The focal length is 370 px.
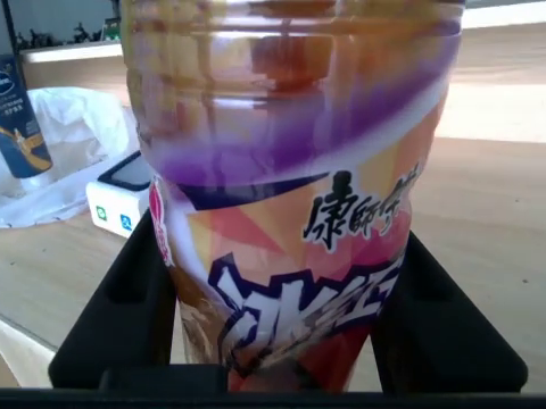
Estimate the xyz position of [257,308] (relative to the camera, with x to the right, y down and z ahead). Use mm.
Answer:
(-3, 21, 76)

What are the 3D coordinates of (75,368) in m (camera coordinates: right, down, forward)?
(-0.035, 0.029, 0.063)

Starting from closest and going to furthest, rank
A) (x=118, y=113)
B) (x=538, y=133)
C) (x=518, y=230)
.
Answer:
(x=518, y=230)
(x=538, y=133)
(x=118, y=113)

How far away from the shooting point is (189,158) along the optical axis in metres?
0.07

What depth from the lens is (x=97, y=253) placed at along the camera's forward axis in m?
0.39

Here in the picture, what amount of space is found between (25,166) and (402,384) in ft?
1.93

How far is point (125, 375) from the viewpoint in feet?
0.20

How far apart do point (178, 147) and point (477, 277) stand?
0.31 m

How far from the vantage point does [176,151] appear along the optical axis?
0.07 m

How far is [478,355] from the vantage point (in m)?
0.07

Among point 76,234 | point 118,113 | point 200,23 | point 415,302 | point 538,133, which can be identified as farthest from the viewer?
point 118,113

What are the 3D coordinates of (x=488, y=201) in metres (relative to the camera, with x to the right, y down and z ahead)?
(0.216, -0.003, 0.398)

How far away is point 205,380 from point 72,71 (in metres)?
0.98

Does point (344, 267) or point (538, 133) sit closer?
point (344, 267)

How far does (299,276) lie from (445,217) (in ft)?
1.15

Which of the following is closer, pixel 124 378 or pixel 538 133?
pixel 124 378

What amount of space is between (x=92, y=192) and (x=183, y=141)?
38.6cm

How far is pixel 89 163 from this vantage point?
0.60m

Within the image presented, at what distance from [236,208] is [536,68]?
52.6 cm

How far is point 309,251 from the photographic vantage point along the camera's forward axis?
7.0 cm

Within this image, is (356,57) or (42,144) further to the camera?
(42,144)

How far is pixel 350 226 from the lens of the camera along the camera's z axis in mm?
70

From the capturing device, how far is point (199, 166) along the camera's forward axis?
0.07m
